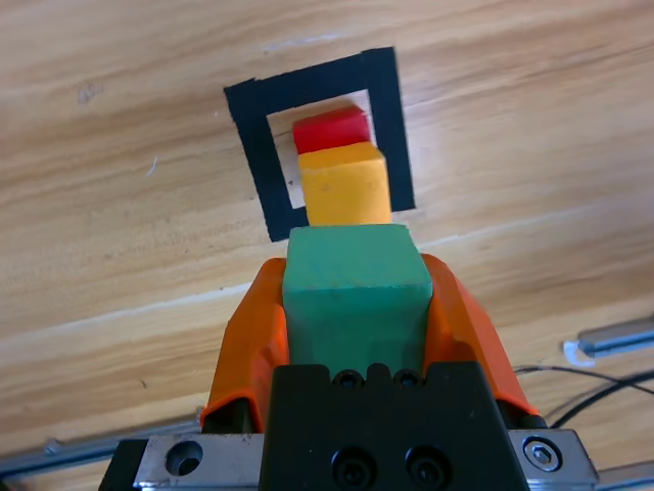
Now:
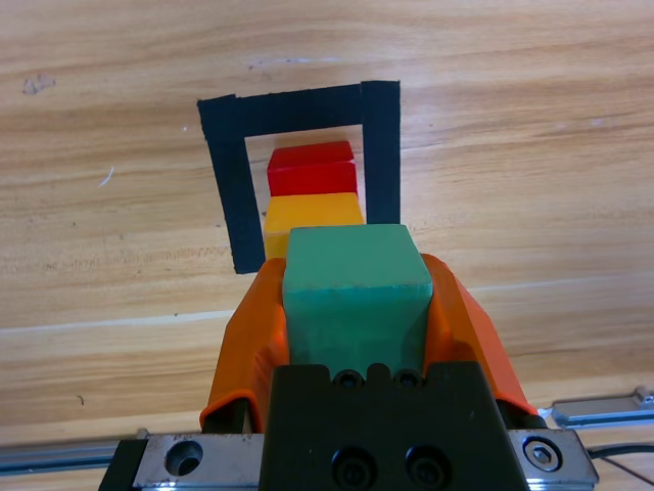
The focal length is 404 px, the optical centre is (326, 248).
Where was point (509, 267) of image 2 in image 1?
[516, 204]
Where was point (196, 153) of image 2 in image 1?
[227, 135]
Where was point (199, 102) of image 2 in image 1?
[225, 89]
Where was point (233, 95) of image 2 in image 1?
[253, 79]
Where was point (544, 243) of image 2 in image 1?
[544, 177]
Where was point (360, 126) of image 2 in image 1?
[365, 91]
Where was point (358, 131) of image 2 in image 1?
[364, 95]
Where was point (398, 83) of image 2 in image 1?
[392, 48]
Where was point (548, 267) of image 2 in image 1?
[552, 199]
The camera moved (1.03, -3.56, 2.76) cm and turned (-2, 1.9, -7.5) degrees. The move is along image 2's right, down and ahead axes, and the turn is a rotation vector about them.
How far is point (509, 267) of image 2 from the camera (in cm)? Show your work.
Match in image 1: (516, 204)
Lens distortion: small
Without the rotation = (516, 204) rotated by (2, -1.9, 7.5) degrees = (505, 215)
Shift in y = 215 - 267 = -52 px
Pixels from centre = 215 - 248 = -33 px
Depth = (focal length * move down - pixels from centre * move ahead) / shift = (404 * (-3.56) - (-33) * 2.76) / (-52) = (-1438.24 - (-91.08)) / (-52) = -1347.16 / (-52) = 25.9 cm
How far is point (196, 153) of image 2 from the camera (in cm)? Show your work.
Match in image 1: (227, 135)
Lens distortion: small
Without the rotation = (227, 135) rotated by (2, -1.9, 7.5) degrees = (228, 106)
Shift in y = 106 - 153 = -47 px
Pixels from centre = 106 - 248 = -142 px
Depth = (focal length * move down - pixels from centre * move ahead) / shift = (404 * (-3.56) - (-142) * 2.76) / (-47) = (-1438.24 - (-391.92)) / (-47) = -1046.32 / (-47) = 22.3 cm
